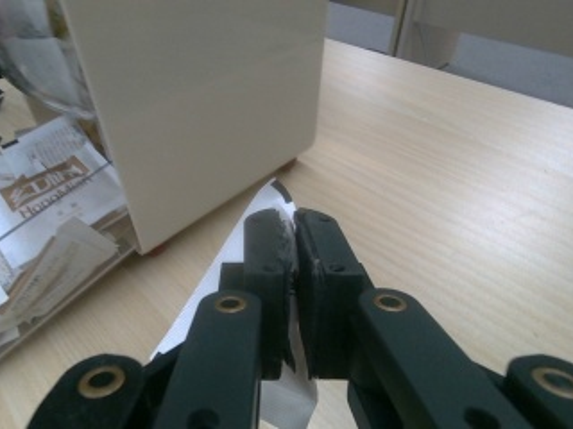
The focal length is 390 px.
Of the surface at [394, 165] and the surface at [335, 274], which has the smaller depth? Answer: the surface at [335, 274]
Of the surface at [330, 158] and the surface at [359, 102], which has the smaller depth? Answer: the surface at [330, 158]
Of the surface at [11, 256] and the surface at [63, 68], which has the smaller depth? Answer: the surface at [63, 68]
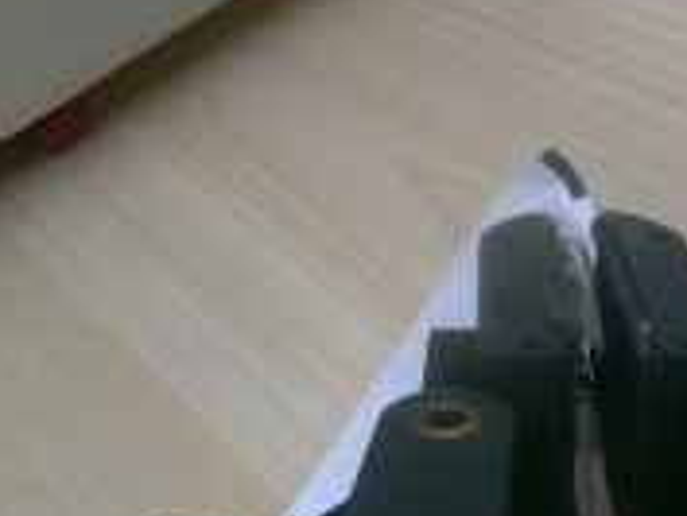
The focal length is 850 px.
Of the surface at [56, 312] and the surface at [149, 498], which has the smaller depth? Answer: the surface at [149, 498]
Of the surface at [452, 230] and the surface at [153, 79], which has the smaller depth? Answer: the surface at [452, 230]
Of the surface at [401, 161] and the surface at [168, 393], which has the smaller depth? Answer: the surface at [168, 393]
